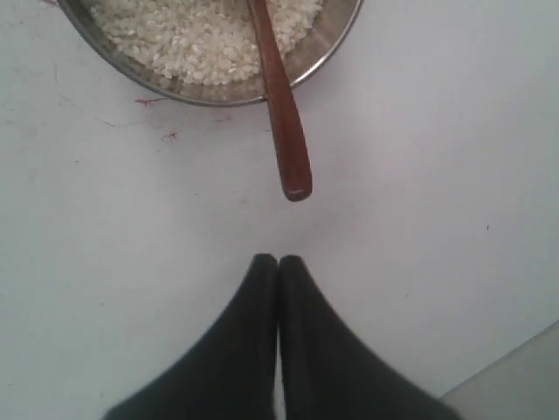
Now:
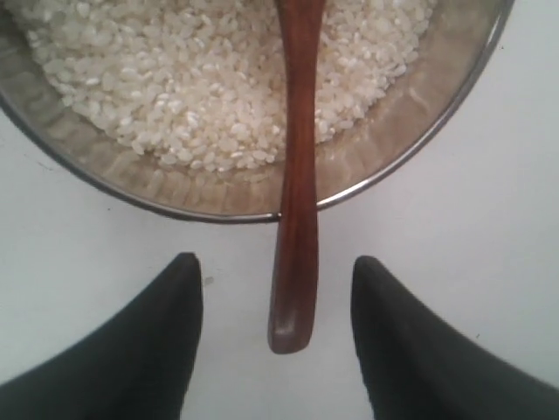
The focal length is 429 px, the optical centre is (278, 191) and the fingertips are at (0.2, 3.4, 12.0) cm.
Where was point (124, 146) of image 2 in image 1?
[159, 74]
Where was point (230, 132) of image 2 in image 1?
[223, 54]
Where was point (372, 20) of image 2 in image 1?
out of view
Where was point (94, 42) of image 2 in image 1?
[127, 7]
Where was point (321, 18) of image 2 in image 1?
out of view
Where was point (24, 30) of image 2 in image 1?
[88, 7]
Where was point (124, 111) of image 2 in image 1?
[153, 50]
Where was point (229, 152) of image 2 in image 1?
[226, 69]
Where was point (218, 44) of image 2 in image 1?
out of view
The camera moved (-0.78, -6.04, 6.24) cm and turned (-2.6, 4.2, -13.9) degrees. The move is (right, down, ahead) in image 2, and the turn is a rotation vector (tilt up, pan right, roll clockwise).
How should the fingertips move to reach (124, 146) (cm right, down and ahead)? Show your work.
Same point in image 1: (159, 74)
Lens distortion: small
With the camera's turn undone = (159, 74) rotated by (2.6, -4.2, 13.9) degrees = (158, 20)
Disparity in y = 20 - 146 = -126 px
Pixels from centre = 20 - 191 = -171 px
Depth = (focal length * move down - pixels from centre * move ahead) / disparity = (429 * (-6.04) - (-171) * 6.24) / (-126) = (-2591.16 - (-1067.04)) / (-126) = -1524.12 / (-126) = 12.1 cm
Right of the camera = (x - centre x) * depth / focal length = (124 - 278) * 12.1 / 429 = -4.3 cm
Down from the camera = (y - centre y) * depth / focal length = (146 - 191) * 12.1 / 429 = -1.3 cm
Offset = (right, down, depth) - fingertips = (-4.3, -1.3, 12.1) - (0.2, 3.4, 12.0) = (-4.5, -4.7, 0.1) cm
Is that point where the fingertips would close? no
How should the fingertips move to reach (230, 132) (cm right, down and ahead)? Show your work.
Same point in image 1: (223, 54)
Lens distortion: small
With the camera's turn undone = (223, 54) rotated by (2.6, -4.2, 13.9) degrees = (228, 18)
Disparity in y = 18 - 132 = -114 px
Pixels from centre = 18 - 191 = -173 px
Depth = (focal length * move down - pixels from centre * move ahead) / disparity = (429 * (-6.04) - (-173) * 6.24) / (-114) = (-2591.16 - (-1079.52)) / (-114) = -1511.64 / (-114) = 13.3 cm
Right of the camera = (x - centre x) * depth / focal length = (230 - 278) * 13.3 / 429 = -1.5 cm
Down from the camera = (y - centre y) * depth / focal length = (132 - 191) * 13.3 / 429 = -1.8 cm
Offset = (right, down, depth) - fingertips = (-1.5, -1.8, 13.3) - (0.2, 3.4, 12.0) = (-1.7, -5.2, 1.3) cm
Is that point where the fingertips would close? no
